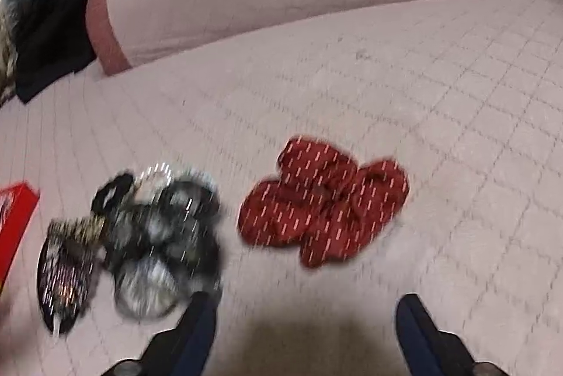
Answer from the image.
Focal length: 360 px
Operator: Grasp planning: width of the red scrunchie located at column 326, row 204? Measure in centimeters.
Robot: 7.7 cm.
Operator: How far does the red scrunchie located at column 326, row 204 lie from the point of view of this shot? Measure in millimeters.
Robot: 207 mm.
